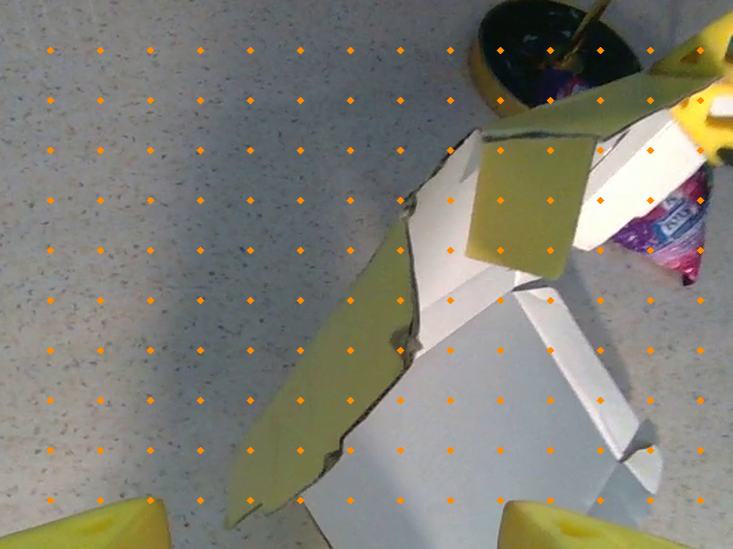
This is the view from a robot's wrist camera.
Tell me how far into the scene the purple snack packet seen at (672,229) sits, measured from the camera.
396 mm

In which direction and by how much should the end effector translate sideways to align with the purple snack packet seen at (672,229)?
Right: 250 mm

